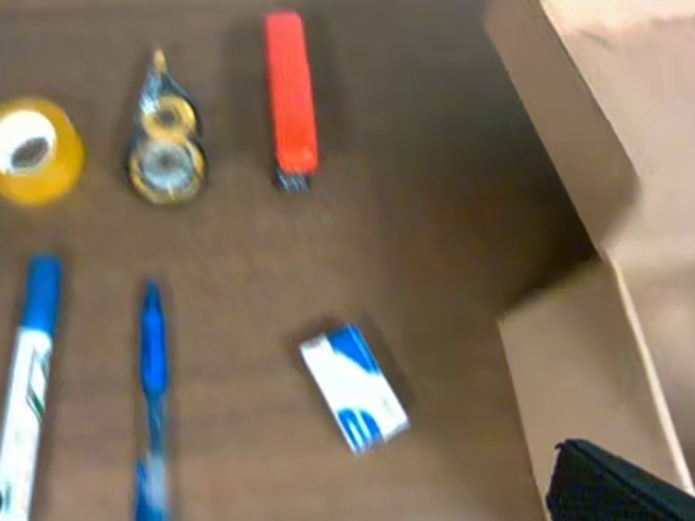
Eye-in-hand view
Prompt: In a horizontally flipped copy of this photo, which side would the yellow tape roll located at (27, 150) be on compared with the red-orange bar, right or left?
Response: right

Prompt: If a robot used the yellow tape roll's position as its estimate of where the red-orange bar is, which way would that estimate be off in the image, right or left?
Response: left

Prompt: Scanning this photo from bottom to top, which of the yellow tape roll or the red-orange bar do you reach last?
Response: the red-orange bar

